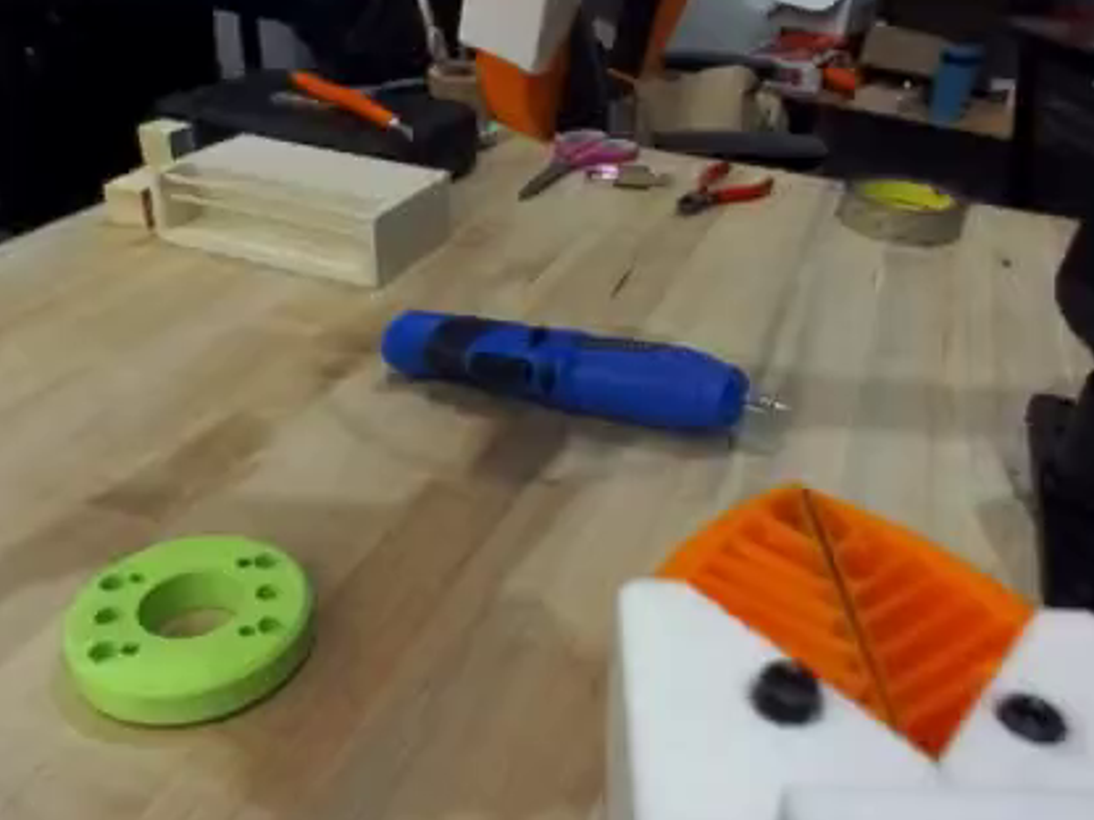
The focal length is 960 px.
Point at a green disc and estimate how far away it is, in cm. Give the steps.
Position in the image: (188, 629)
Edge pixels: (64, 630), (311, 630)
Size in pixels = 311 − 64 = 247 px
True size ≈ 8.8 cm
Depth = focal length × true size ÷ size in pixels = 960 × 8.8 ÷ 247 = 34.2 cm
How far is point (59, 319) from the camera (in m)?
0.593
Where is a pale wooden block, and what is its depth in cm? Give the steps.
Position in the image: (327, 214)
Edge pixels: (160, 180), (446, 237)
Size in pixels = √((446 − 160)² + (237 − 180)²) = 292 px
True size ≈ 20.8 cm
Depth = focal length × true size ÷ size in pixels = 960 × 20.8 ÷ 292 = 68.4 cm
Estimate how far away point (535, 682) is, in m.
0.371
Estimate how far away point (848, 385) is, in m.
0.590
